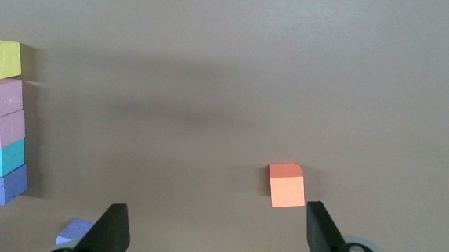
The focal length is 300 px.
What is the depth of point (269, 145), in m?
0.595
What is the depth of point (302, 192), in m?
0.552
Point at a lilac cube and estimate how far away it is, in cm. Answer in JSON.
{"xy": [2, 189], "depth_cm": 58.1}
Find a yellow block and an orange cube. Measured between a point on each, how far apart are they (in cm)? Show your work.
Yellow block: pixel (2, 53), depth ≈ 53.7 cm
Orange cube: pixel (286, 176), depth ≈ 55.5 cm
Offset across the image ≈ 55.6 cm
Depth offset = 55.5 - 53.7 = 1.8 cm
Distance = sqrt(offset across the image^2 + depth offset^2) = sqrt(55.6^2 + 1.8^2) = 55.6 cm
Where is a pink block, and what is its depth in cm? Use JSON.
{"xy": [4, 130], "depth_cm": 56.1}
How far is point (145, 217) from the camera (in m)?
0.644
